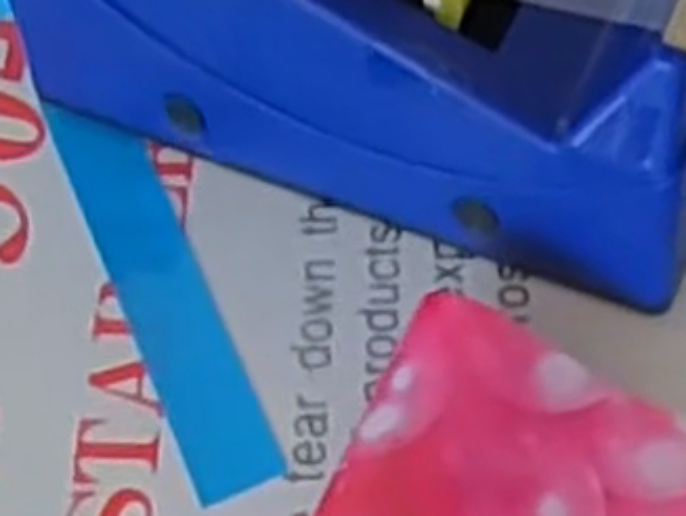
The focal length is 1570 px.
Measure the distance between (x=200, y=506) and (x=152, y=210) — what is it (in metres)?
0.094

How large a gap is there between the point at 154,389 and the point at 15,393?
0.126 ft

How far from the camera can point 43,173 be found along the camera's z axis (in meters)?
0.483

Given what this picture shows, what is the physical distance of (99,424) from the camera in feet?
1.439

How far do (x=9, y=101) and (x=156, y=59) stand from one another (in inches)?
2.91

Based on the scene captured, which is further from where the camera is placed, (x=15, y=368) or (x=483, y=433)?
(x=15, y=368)

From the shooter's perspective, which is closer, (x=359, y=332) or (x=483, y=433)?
(x=483, y=433)

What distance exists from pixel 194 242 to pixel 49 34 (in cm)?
7.5

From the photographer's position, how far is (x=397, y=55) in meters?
0.396

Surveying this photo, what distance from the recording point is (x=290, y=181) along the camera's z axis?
461 millimetres

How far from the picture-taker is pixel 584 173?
0.397 meters

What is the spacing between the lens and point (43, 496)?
43.0cm

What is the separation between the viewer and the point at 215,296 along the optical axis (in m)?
0.456

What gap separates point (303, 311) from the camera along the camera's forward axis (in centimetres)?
45.2

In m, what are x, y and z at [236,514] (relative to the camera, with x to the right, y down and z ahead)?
(-0.028, 0.068, 0.423)

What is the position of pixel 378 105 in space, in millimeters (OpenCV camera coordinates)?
(9, -40, 415)

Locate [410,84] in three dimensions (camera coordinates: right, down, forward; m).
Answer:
(0.017, -0.044, 0.401)

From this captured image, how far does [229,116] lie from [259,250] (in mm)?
40

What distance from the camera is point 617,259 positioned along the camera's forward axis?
414 mm

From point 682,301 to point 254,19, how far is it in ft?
0.468

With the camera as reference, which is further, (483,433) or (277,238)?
(277,238)
